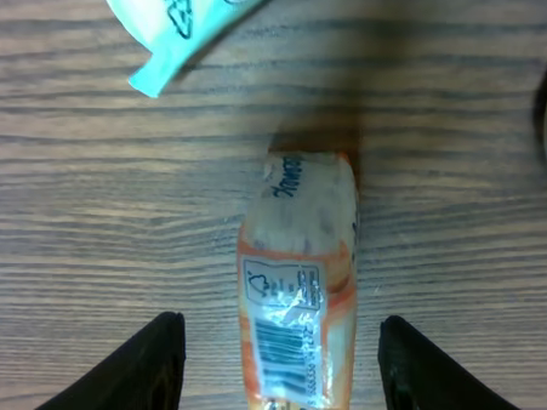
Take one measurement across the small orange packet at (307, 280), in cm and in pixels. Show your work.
Actual span ≈ 2.6 cm
Edge pixels: (238, 279), (355, 281)
Span in pixels = √((355 − 238)² + (281 − 279)²) = 117 px
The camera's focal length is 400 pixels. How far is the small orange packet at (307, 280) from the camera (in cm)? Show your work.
Depth = focal length × actual span ÷ span in pixels = 400 × 2.6 ÷ 117 = 8.9 cm
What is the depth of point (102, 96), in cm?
12.2
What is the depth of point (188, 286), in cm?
15.3
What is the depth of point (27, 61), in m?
0.120
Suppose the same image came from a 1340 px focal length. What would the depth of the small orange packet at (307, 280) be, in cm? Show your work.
Depth = focal length × actual span ÷ span in pixels = 1340 × 2.6 ÷ 117 = 29.8 cm
